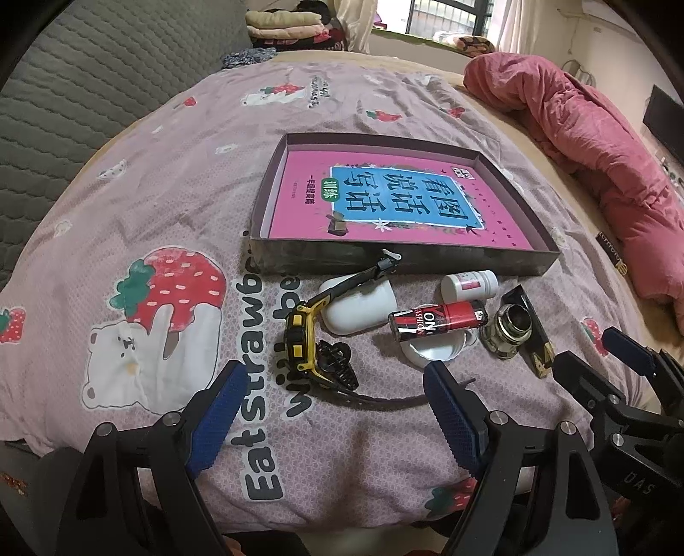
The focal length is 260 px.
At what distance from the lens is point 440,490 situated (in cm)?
13.4

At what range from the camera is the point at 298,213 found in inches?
9.80

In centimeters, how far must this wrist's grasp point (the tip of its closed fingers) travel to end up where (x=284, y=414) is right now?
5.8

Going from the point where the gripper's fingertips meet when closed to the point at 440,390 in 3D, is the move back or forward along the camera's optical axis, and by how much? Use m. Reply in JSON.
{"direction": "back", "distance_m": 0.037}

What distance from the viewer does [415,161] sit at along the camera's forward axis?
33.8cm

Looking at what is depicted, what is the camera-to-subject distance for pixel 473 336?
19.9 cm

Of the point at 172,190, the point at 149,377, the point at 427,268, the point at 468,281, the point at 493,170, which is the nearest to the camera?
the point at 149,377

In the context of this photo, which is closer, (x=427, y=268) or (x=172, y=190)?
(x=427, y=268)

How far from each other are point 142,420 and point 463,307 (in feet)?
0.854

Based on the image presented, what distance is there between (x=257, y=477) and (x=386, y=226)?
23.5cm

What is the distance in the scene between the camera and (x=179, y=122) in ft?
1.270

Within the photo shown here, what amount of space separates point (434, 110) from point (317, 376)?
65.5cm

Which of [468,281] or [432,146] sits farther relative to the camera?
[432,146]

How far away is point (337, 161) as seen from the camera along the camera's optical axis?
321 millimetres

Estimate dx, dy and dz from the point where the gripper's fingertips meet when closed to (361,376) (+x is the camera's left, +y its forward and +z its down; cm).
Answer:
(-1.7, 4.6, 2.3)

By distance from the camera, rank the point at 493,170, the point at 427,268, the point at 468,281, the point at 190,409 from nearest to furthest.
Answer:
the point at 190,409 → the point at 468,281 → the point at 427,268 → the point at 493,170

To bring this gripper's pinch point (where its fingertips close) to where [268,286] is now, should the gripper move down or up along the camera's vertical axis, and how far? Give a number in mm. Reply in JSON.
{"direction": "up", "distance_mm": 40}

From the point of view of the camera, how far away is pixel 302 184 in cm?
28.2

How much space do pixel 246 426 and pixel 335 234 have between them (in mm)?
174

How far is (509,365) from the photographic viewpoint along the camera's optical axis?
0.181 meters

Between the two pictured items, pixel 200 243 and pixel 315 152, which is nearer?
pixel 200 243

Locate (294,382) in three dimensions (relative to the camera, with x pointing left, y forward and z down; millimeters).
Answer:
(29, 168, 60)

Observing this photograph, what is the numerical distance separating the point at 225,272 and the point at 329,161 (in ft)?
0.689

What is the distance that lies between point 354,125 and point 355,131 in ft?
0.066

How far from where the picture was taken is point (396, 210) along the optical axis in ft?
0.853

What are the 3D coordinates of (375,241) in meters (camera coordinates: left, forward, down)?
(-0.027, 0.189, -0.038)

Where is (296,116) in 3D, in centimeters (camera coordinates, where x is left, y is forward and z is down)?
(7.7, 40.5, -32.8)
